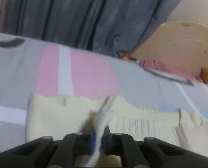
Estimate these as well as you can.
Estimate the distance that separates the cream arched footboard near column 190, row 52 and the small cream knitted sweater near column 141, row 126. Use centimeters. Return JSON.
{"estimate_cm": 162.8}
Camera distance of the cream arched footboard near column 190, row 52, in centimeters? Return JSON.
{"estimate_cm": 145.4}
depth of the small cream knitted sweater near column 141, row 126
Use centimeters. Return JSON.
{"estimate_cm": 20.4}
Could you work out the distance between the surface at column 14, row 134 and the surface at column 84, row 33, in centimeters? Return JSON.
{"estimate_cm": 109.7}
